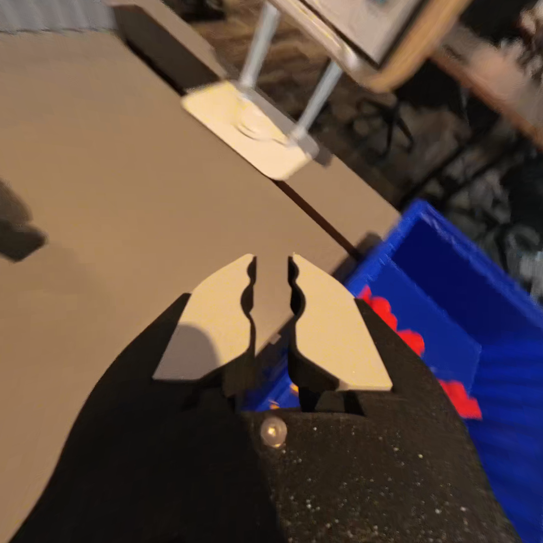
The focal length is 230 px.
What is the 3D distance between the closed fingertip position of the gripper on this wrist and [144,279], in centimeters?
19.5

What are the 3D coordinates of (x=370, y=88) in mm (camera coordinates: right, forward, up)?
(135, 312, 251)

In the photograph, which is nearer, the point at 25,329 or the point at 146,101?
the point at 25,329

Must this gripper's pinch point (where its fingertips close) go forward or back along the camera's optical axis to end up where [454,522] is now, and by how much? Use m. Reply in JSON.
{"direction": "back", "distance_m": 0.105}

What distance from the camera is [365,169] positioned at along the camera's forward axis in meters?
1.803

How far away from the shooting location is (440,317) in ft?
1.242

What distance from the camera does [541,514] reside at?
20.3 cm

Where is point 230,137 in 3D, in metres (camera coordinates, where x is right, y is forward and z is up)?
(-0.073, 0.402, 0.237)

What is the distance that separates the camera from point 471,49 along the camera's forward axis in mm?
1191

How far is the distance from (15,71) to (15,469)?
19.70 inches

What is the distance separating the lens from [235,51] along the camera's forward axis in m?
1.954

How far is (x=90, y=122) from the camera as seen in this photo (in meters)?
0.333

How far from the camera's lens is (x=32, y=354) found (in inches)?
8.37

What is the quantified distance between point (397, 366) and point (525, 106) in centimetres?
170.6

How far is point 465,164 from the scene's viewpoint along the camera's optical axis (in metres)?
2.351

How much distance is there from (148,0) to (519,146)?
5.774 ft

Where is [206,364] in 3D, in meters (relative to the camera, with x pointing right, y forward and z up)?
(-0.019, 0.067, -0.028)

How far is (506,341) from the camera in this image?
345mm

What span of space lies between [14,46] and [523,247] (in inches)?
123.99

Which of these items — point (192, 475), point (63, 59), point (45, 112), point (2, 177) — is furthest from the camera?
point (63, 59)

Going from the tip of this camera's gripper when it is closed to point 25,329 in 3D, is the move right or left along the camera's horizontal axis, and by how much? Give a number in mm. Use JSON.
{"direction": "left", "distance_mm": 236}

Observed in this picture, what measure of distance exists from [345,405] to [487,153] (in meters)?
3.490

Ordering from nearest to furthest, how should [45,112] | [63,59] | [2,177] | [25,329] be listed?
1. [25,329]
2. [2,177]
3. [45,112]
4. [63,59]

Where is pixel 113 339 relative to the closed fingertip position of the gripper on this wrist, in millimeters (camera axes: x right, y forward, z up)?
(-164, 91, -79)

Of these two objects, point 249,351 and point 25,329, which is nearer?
point 249,351

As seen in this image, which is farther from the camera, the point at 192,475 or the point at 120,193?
the point at 120,193
